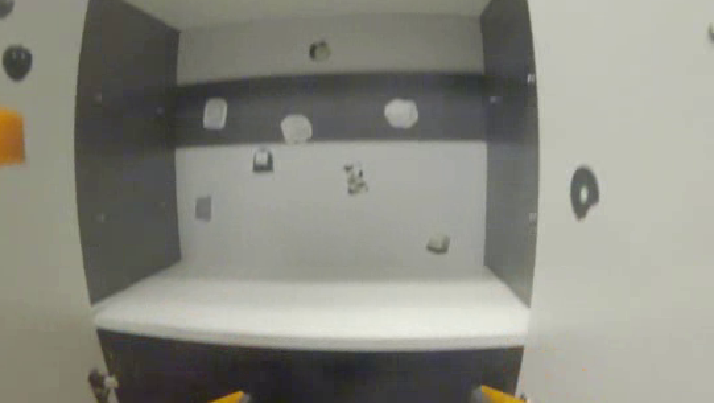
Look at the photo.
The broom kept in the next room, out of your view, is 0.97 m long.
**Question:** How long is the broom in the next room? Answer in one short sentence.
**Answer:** The broom is 0.97 m long.

**Question:** I'd like to know the distance between the point at x=78, y=12 and the point seen at x=316, y=305. Answer in a sentence.
**Answer:** My estimate is 460 millimeters.

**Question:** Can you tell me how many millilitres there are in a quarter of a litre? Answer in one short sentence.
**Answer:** A quarter of a litre is 250 millilitres.

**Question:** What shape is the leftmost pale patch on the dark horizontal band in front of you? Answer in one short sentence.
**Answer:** It is roughly a rectangle with rounded corners.

**Question:** Distance of the point seen at x=316, y=305 from the lens? Answer in a sentence.
**Answer:** The point seen at x=316, y=305 sits about 456 millimeters away.

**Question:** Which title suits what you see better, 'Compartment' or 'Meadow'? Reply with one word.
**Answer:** Compartment

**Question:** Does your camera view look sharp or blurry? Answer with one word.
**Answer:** Blurry

